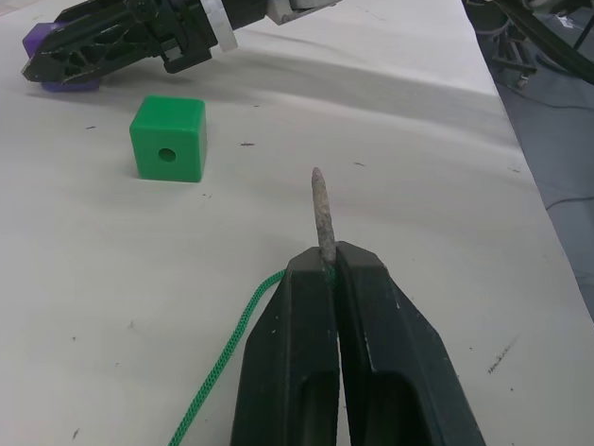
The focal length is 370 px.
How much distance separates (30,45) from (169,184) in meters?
0.12

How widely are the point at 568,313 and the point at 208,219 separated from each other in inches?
6.09

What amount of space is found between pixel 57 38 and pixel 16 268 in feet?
0.42

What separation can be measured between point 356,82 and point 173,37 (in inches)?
5.33

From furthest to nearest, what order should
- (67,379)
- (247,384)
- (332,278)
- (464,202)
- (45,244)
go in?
(464,202) → (45,244) → (67,379) → (332,278) → (247,384)

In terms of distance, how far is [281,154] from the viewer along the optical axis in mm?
202

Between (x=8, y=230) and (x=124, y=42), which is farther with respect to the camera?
(x=124, y=42)

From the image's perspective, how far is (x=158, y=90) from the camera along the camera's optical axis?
0.23 m

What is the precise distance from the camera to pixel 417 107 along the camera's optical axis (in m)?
0.26

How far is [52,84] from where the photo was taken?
210 millimetres

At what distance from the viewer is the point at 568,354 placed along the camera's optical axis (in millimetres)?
138

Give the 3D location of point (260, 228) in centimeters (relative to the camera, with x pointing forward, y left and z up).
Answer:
(16.2, 1.6, -0.2)

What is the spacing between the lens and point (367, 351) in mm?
61

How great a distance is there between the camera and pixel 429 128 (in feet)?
0.80

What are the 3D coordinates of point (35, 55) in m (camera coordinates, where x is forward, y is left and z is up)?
(0.193, 0.136, 0.087)

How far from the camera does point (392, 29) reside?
0.38 meters

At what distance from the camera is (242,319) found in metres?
0.13

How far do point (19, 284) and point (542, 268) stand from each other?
0.695 feet

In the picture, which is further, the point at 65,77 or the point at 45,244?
the point at 65,77

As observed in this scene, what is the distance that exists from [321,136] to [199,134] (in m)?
0.08

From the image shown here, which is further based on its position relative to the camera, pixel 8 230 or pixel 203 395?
pixel 8 230

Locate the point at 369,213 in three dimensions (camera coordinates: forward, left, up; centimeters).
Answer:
(17.8, -3.4, 0.5)

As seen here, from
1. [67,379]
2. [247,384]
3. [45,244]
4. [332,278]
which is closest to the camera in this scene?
[247,384]
